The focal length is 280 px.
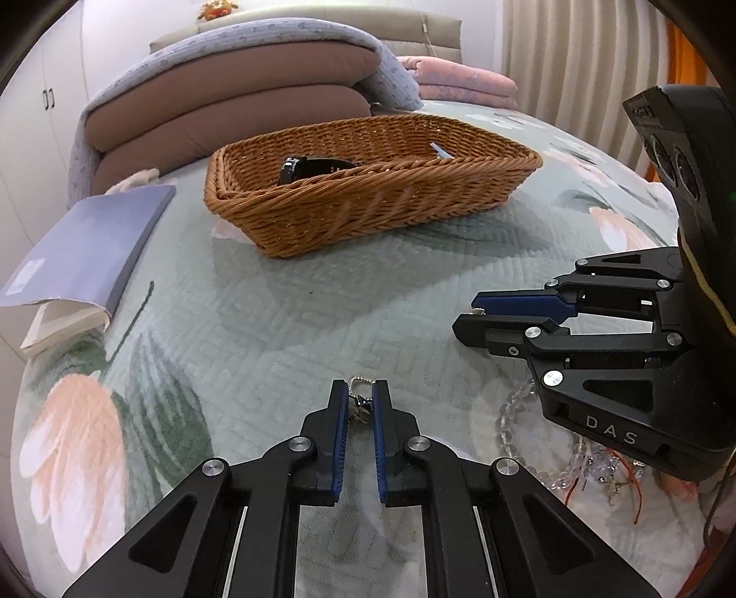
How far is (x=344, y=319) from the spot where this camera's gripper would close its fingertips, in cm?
4.4

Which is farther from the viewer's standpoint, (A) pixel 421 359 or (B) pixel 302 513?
(A) pixel 421 359

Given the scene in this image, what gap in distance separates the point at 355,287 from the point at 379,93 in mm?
651

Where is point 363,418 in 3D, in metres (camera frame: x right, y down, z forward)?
(0.000, 0.047, 0.122)

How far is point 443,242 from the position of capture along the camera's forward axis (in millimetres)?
206

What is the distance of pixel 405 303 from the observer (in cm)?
16.7

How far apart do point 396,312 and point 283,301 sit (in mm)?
69

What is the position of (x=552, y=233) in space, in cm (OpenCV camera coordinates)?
(18.5, -7.9, 22.3)

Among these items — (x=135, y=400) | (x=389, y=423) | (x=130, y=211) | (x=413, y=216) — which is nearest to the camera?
(x=389, y=423)

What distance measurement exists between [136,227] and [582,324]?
0.419 meters

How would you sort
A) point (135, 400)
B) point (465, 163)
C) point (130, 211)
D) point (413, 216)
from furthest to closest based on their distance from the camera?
point (130, 211) > point (413, 216) > point (465, 163) > point (135, 400)

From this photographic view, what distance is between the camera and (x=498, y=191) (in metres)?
0.215

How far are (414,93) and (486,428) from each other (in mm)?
753

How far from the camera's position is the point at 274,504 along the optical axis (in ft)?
0.177

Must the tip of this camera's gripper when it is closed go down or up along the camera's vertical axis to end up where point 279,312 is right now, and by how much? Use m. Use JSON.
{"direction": "up", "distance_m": 0.036}

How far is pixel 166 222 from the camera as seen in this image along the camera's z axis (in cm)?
25.9

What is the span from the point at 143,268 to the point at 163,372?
13.4 cm

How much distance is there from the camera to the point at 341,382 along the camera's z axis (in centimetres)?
11.6

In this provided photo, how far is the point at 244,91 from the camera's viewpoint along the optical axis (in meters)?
0.380

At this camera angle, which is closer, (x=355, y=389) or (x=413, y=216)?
(x=355, y=389)

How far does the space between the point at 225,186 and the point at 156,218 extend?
196 mm

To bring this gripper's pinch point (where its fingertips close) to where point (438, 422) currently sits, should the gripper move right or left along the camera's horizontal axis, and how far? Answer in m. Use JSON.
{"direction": "right", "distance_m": 0.035}

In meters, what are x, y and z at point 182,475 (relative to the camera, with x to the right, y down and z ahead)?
(-0.086, 0.077, 0.100)

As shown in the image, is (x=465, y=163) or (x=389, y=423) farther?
(x=465, y=163)

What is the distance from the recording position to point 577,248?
209mm

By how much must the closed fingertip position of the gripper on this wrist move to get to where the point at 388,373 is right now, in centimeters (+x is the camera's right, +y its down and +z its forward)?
(1.3, -0.6, 0.7)

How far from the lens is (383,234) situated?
214mm
